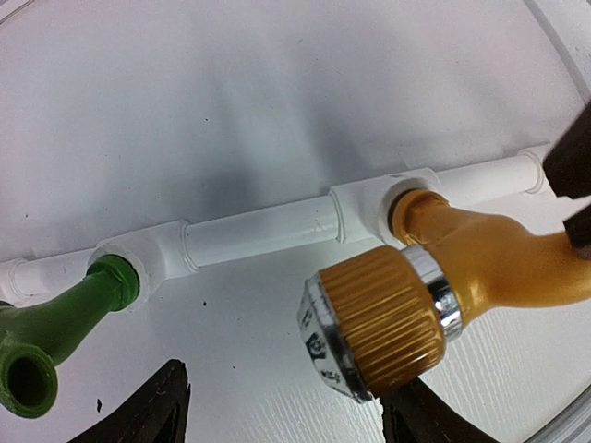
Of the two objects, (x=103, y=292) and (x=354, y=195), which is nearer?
(x=103, y=292)

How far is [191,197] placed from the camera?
0.206 meters

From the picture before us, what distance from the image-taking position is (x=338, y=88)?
0.217 m

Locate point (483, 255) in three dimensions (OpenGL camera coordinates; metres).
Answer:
(0.049, -0.010, -0.068)

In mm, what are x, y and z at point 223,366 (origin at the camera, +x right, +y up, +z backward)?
(-41, -96, -182)

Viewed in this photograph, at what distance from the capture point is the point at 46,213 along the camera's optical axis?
0.210 meters

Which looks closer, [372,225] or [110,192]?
[372,225]

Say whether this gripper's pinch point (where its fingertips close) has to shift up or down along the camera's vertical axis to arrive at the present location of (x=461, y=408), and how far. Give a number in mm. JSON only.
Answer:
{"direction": "down", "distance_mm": 82}

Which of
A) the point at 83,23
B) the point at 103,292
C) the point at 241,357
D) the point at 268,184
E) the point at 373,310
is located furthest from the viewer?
the point at 83,23

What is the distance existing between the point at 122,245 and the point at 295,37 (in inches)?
7.99

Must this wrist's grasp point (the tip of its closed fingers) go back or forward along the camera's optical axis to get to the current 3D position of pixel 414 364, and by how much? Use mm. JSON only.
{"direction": "back", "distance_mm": 31}

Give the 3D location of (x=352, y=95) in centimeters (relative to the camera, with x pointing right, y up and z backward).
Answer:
(4.7, 8.8, -21.5)

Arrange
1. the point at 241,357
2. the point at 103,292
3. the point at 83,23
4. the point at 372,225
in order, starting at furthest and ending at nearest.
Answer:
the point at 83,23
the point at 241,357
the point at 372,225
the point at 103,292

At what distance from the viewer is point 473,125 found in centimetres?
20.8

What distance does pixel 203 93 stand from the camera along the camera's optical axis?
222mm

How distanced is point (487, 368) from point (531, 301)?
0.162 meters

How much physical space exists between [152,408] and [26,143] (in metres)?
0.297

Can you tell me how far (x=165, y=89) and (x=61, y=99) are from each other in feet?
0.392

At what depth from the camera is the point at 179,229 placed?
0.184m

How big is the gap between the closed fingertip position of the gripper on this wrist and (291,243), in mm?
88

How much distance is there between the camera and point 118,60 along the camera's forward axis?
0.775 feet

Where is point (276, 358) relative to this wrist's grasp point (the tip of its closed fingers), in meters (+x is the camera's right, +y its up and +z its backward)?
(-0.007, -0.037, -0.089)

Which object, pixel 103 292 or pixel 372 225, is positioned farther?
pixel 372 225

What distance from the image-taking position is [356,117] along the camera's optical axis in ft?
0.695

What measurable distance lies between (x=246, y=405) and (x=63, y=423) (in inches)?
6.54

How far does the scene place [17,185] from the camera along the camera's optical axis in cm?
21.8

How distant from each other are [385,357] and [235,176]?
0.542 ft
